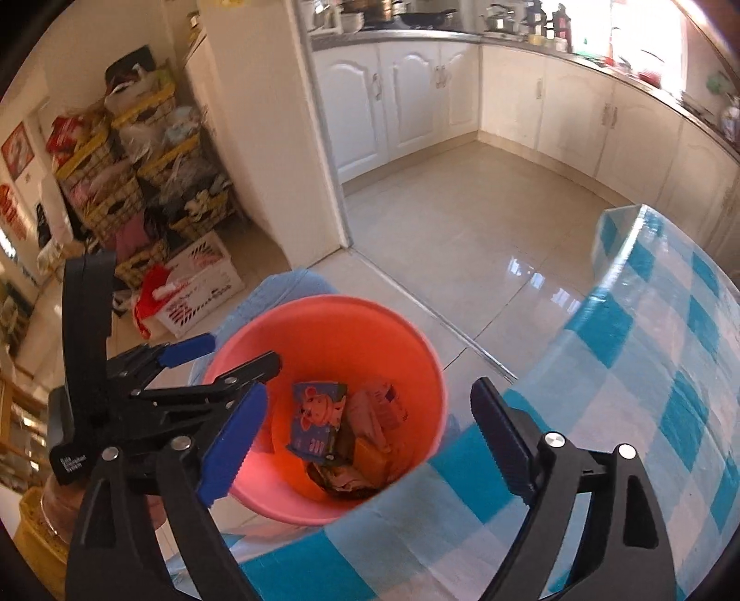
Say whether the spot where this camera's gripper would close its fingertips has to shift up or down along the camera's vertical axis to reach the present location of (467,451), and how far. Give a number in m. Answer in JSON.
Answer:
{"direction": "down", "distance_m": 0.030}

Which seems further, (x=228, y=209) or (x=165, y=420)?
(x=228, y=209)

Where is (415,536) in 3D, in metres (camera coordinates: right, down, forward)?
(0.019, 0.100, 0.093)

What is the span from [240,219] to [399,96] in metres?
0.948

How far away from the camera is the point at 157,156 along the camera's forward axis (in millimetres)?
765

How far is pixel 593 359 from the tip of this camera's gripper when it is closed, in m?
0.131

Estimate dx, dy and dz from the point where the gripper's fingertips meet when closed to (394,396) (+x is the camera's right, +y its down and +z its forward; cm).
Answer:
(2.6, 7.4, 21.1)

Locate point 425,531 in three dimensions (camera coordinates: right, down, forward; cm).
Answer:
(2.3, 9.8, 9.4)

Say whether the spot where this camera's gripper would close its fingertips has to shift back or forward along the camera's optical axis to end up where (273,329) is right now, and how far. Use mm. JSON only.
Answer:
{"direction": "forward", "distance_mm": 148}

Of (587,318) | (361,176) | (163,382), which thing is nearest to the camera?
(587,318)

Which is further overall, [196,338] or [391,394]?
[391,394]

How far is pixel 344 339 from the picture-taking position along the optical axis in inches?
11.95

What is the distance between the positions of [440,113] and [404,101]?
0.993ft

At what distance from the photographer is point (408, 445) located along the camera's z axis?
0.327m

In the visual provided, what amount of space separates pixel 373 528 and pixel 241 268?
3.815 feet

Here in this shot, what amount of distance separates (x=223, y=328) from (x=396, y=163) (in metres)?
1.323

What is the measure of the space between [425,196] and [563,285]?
73.1 cm

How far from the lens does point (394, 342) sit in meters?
0.271

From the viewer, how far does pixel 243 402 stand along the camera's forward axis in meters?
0.094

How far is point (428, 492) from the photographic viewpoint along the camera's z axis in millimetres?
105

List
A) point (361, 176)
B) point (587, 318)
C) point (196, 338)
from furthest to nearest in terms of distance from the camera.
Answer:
point (361, 176) → point (196, 338) → point (587, 318)

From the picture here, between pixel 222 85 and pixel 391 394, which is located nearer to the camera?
pixel 391 394

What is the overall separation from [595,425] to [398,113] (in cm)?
142.5

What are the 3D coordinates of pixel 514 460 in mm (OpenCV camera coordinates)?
(45, 49, 73)

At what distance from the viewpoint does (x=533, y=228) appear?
41.81 inches

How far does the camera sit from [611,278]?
16.4 centimetres

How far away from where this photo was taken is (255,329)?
26.7 centimetres
